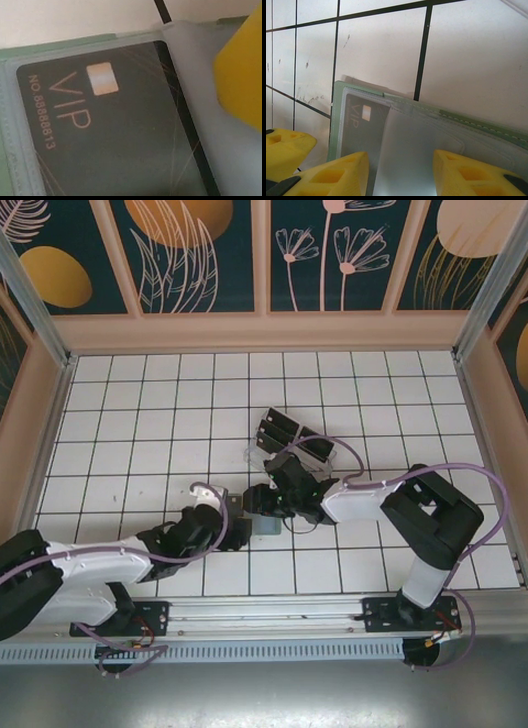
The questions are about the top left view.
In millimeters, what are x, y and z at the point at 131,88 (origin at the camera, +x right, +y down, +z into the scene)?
(0, -3, 134)

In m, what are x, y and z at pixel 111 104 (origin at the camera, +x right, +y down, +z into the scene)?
(-0.006, 0.002, 0.131)

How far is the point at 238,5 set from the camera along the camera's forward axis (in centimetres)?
17.0

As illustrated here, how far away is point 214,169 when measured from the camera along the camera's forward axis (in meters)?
0.131

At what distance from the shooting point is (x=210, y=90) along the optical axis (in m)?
0.141

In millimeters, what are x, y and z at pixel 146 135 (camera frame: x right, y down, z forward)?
(5, 12, 130)

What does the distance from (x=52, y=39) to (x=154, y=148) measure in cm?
5.4

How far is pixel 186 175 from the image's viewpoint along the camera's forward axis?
0.419 feet

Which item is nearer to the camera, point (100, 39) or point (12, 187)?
point (12, 187)

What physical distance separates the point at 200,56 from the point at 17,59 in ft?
0.214

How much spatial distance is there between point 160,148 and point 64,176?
32 millimetres

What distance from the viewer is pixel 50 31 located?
0.146 metres

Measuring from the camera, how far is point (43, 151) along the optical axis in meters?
0.122

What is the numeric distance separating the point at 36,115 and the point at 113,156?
27 mm

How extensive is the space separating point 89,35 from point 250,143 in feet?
0.229

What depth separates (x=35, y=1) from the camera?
149mm

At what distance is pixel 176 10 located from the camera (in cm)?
16.2

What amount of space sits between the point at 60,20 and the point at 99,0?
18 millimetres

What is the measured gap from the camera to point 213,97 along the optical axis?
0.140m
